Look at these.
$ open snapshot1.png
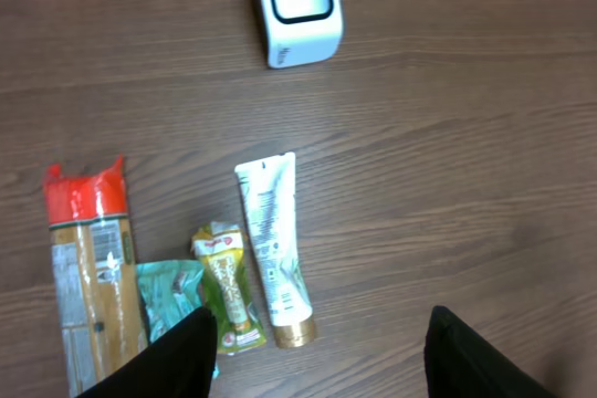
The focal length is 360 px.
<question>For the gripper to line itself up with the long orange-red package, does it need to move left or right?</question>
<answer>left</answer>
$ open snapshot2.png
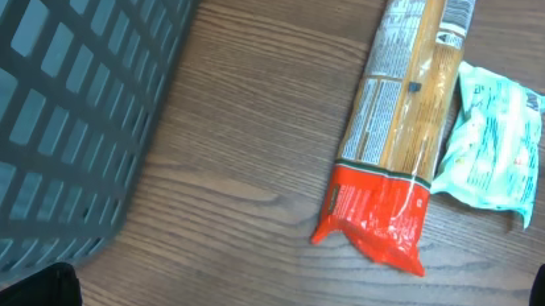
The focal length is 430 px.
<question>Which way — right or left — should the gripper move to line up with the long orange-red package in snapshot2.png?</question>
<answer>right</answer>
